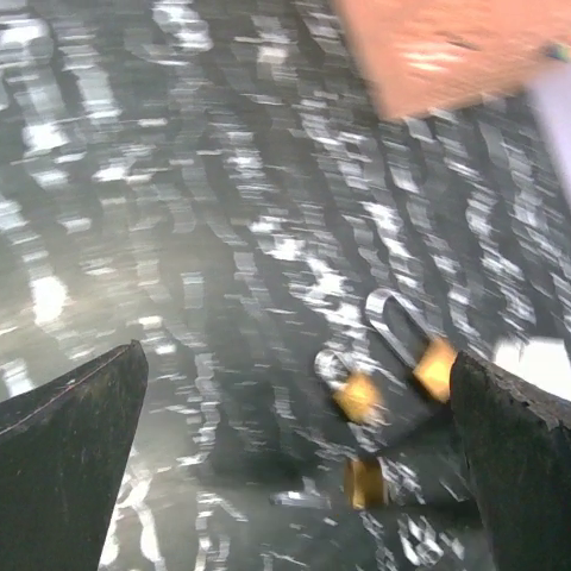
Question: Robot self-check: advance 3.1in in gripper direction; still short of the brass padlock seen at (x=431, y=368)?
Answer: Yes.

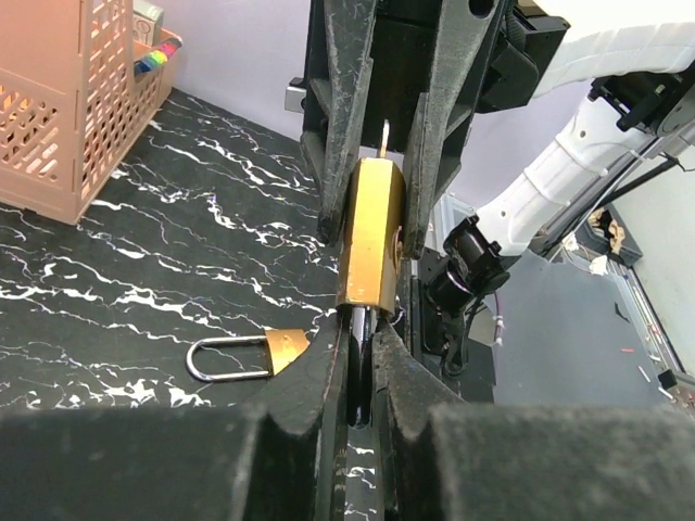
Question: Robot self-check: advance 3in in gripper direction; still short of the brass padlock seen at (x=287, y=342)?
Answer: Yes.

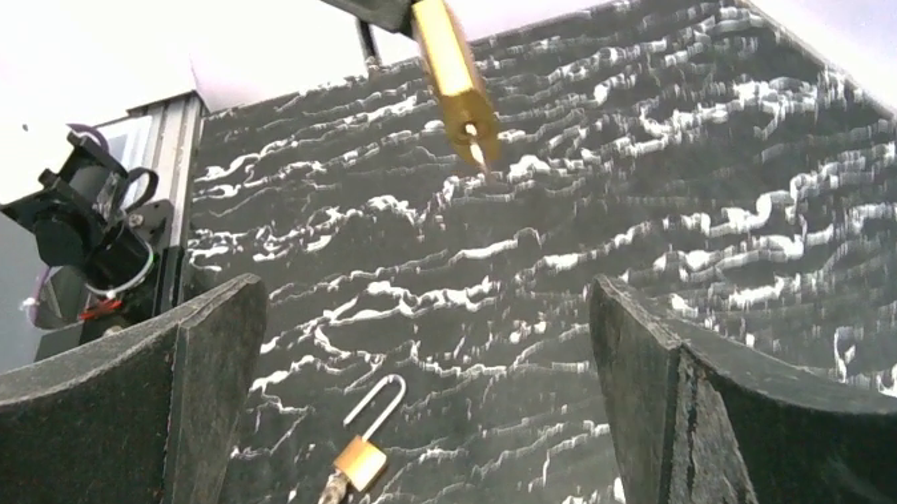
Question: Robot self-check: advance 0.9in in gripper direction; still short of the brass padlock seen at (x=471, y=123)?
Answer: Yes.

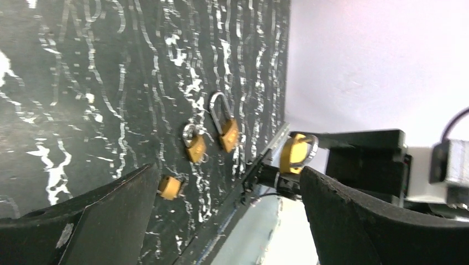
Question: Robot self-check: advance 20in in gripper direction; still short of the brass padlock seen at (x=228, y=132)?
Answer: No.

